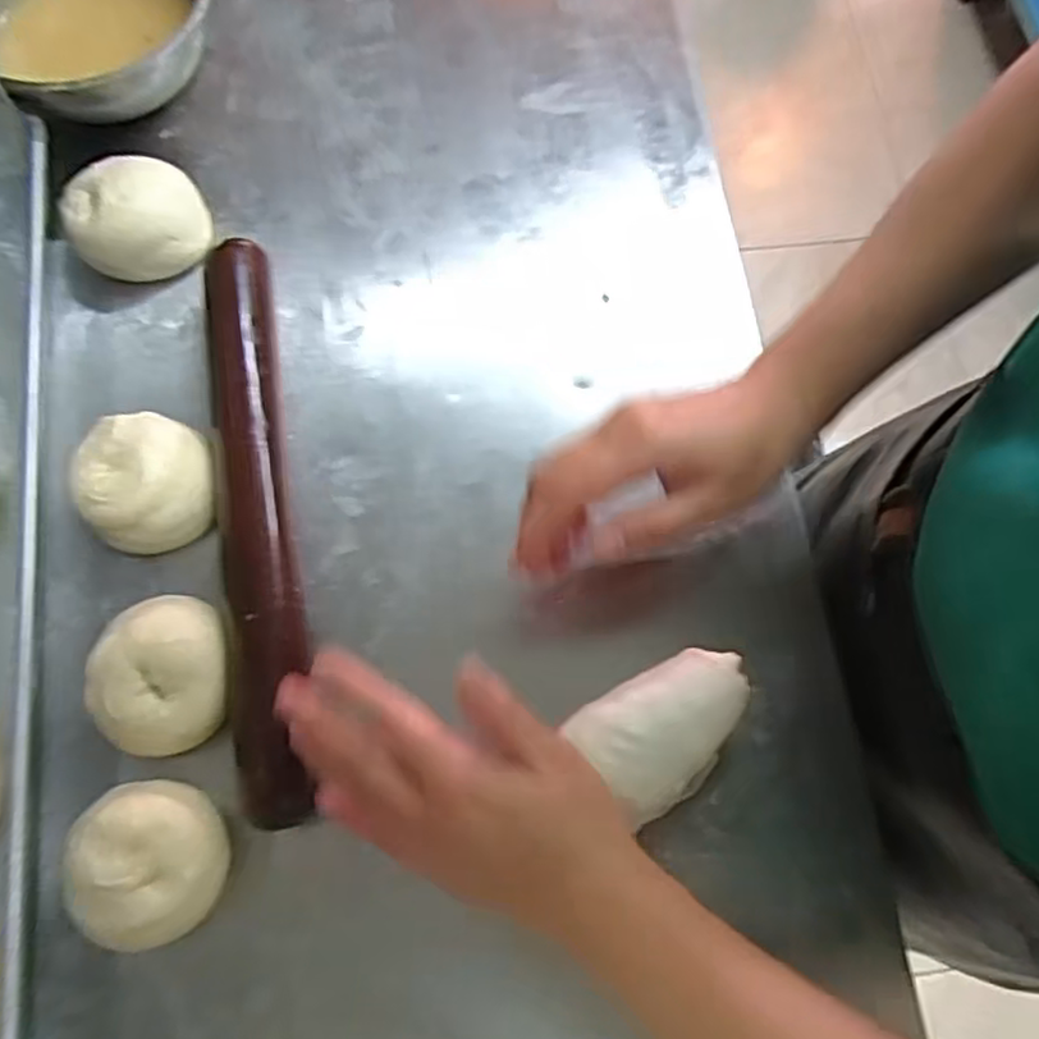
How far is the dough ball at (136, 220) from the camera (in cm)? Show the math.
Edges: (59, 221), (213, 221)
Real size ≈ 9.4 cm
Size in the image = 213 − 59 = 154 px
Focal length ≈ 850 px
Depth = focal length × real size ÷ size in the image = 850 × 9.4 ÷ 154 = 51.9 cm
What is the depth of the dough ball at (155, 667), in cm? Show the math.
Edges: (157, 596), (157, 759)
Real size ≈ 8.2 cm
Size in the image = 759 − 596 = 163 px
Depth = focal length × real size ÷ size in the image = 850 × 8.2 ÷ 163 = 42.8 cm
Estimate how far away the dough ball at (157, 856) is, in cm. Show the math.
Edges: (147, 781), (147, 952)
Real size ≈ 7.9 cm
Size in the image = 952 − 781 = 171 px
Depth = focal length × real size ÷ size in the image = 850 × 7.9 ÷ 171 = 39.3 cm
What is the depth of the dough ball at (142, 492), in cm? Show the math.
Edges: (69, 483), (215, 483)
Real size ≈ 7.9 cm
Size in the image = 215 − 69 = 146 px
Depth = focal length × real size ÷ size in the image = 850 × 7.9 ÷ 146 = 46.0 cm
